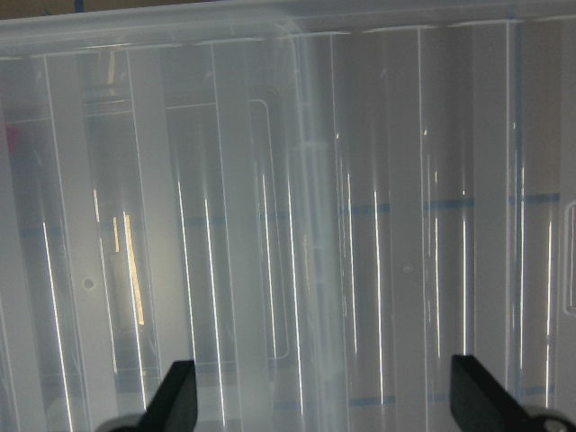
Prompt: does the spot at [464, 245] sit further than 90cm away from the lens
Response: no

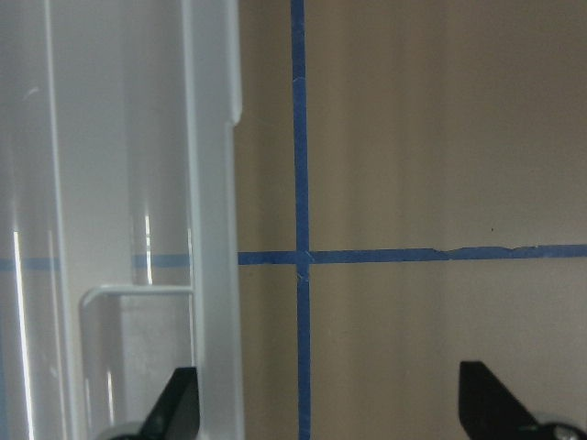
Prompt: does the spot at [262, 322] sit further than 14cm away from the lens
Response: yes

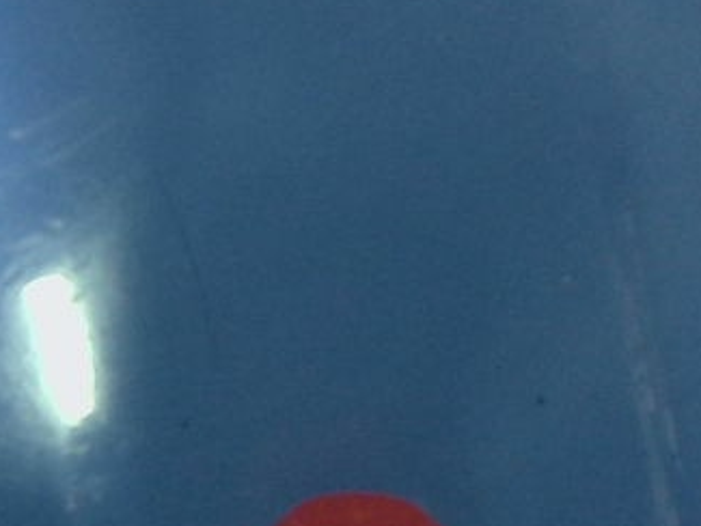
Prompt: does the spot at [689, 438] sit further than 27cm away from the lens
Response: no

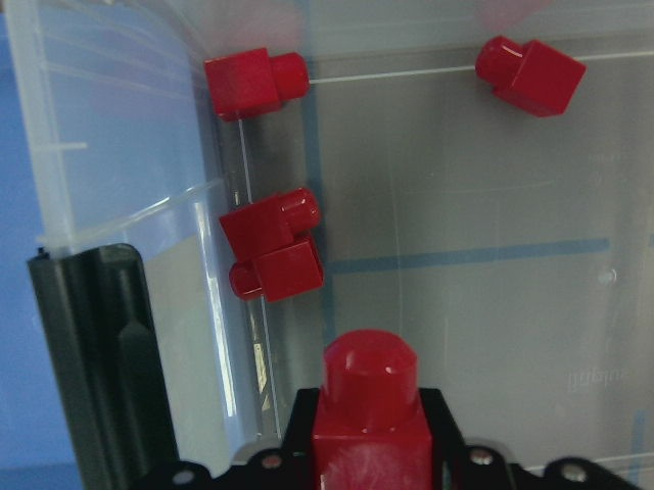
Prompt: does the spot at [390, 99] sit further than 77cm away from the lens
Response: no

